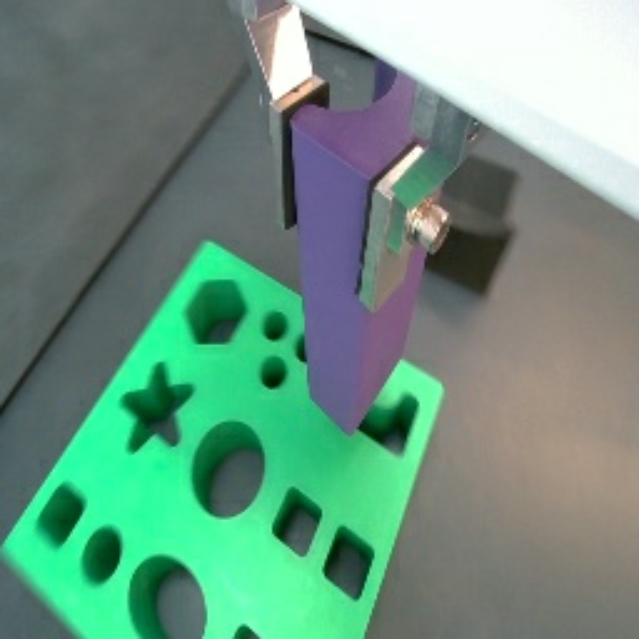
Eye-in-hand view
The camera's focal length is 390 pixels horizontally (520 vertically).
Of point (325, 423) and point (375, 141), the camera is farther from point (325, 423).
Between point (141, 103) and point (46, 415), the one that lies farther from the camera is point (141, 103).
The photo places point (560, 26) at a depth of 63 millimetres.
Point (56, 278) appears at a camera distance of 379 millimetres.
